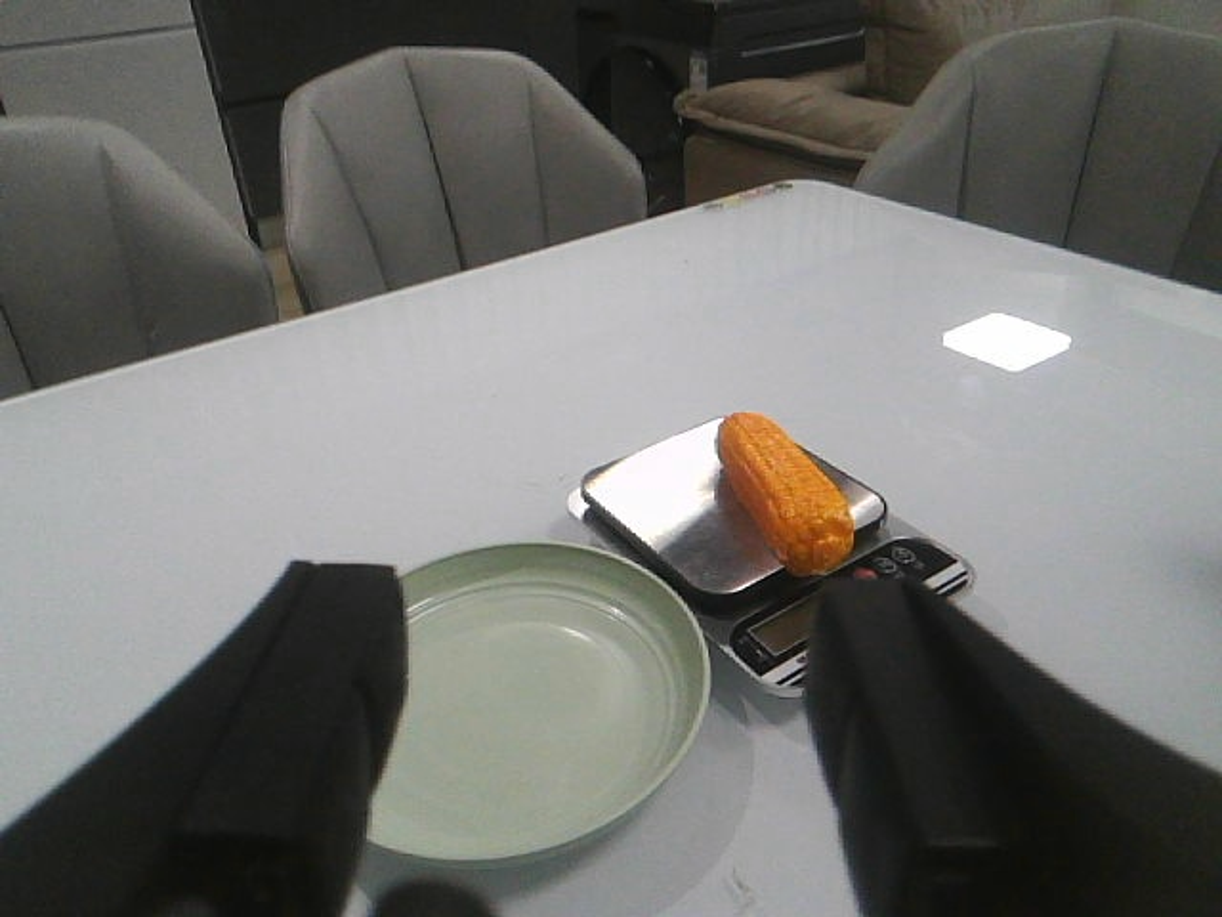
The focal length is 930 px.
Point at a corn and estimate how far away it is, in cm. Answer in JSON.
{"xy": [795, 505], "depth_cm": 47.0}
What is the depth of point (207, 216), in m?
1.035
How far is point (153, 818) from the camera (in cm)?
7.1
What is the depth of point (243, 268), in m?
1.033
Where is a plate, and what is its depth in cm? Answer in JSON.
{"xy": [558, 663], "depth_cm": 47.6}
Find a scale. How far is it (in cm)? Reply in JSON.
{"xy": [659, 505], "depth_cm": 53.6}
